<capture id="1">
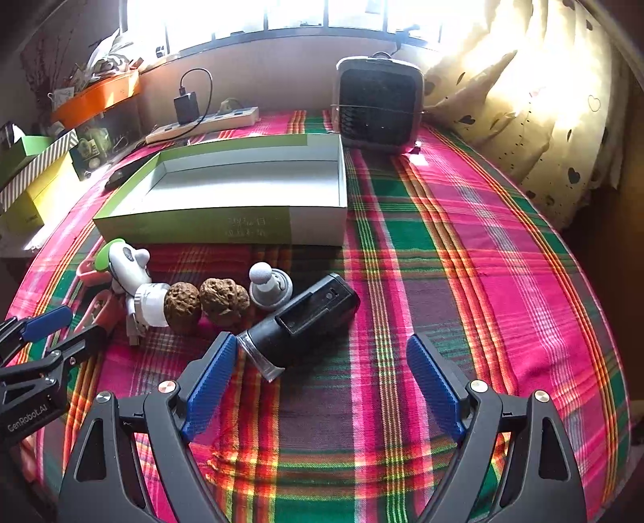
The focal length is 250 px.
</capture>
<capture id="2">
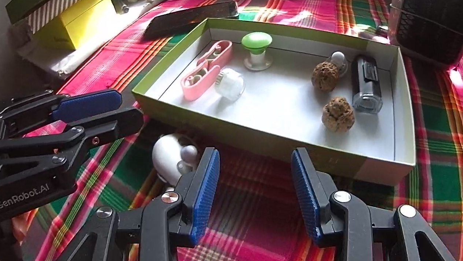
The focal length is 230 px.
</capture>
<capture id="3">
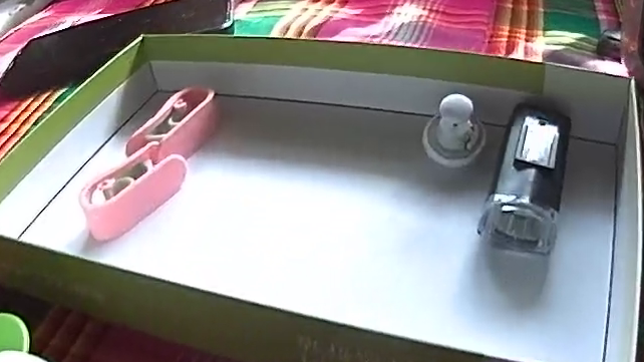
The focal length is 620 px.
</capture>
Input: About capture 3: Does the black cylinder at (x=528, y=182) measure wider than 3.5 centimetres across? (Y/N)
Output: N
